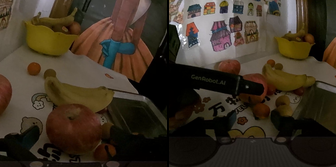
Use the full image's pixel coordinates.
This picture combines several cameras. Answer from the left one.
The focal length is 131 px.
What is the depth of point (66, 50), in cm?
45.3
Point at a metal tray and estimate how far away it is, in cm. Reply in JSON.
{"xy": [139, 115], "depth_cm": 31.6}
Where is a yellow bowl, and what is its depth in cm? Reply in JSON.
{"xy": [47, 41], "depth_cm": 38.2}
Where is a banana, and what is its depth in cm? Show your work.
Pixel: (78, 95)
Endpoints: (45, 89), (110, 102)
Span in the image = sqrt((110 - 45)^2 + (102 - 89)^2) = 66 px
Physical span ≈ 12.2 cm
Distance = focal length * physical span / span in the image = 131 * 12.2 / 66 = 24.2 cm
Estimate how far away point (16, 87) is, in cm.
23.6
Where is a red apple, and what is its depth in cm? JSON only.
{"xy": [73, 129], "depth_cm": 13.6}
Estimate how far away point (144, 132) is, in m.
0.259
